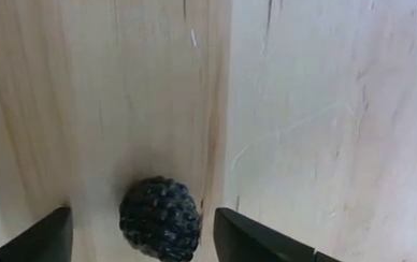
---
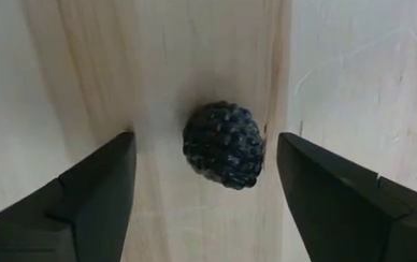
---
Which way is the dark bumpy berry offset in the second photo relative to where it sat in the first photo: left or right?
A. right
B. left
A

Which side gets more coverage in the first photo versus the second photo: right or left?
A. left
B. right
B

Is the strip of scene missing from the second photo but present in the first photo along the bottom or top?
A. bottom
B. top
B

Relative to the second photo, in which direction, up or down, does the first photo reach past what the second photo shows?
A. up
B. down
A

